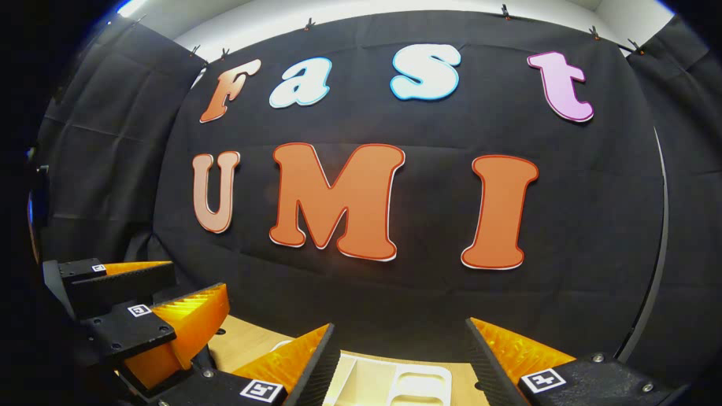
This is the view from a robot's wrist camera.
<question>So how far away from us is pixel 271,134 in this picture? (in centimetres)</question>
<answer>71.7 cm</answer>
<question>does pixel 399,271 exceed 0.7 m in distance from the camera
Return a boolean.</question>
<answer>false</answer>
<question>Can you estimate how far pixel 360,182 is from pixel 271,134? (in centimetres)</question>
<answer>34.7 cm</answer>
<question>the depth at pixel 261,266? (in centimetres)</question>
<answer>71.7 cm</answer>
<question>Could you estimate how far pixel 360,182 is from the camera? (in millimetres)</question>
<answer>608 mm</answer>
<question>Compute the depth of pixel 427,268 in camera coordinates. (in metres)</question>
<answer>0.571 m</answer>
